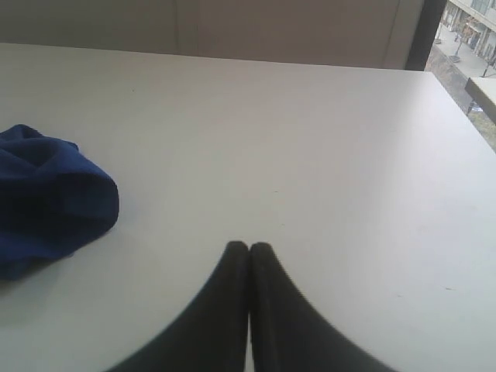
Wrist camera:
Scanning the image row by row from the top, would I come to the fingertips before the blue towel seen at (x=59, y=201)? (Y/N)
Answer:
N
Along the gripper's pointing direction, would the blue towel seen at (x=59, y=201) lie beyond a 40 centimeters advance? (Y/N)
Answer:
N
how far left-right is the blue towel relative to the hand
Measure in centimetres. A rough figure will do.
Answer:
16 centimeters left
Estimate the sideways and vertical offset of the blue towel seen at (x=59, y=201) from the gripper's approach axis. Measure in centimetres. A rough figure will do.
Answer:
16 centimeters left; 7 centimeters down
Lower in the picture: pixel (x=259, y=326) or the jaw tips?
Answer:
pixel (x=259, y=326)
